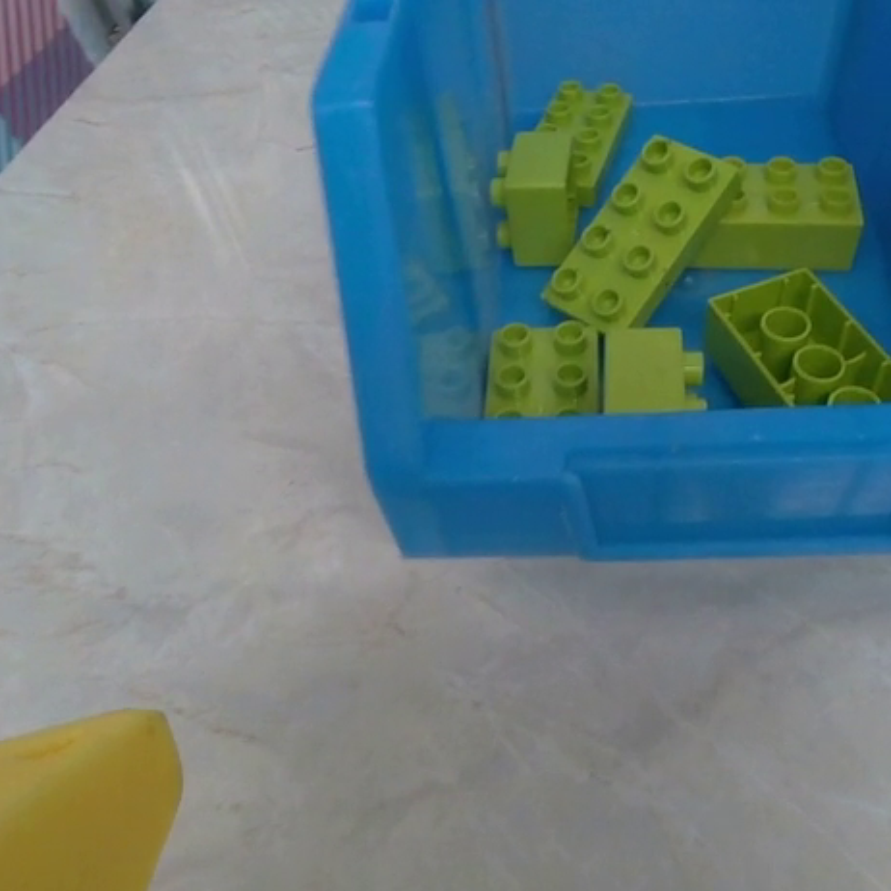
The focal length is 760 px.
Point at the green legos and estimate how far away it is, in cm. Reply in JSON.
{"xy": [685, 251], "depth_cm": 22.6}
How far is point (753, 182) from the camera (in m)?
0.245
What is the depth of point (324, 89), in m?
0.122
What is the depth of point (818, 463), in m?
0.144
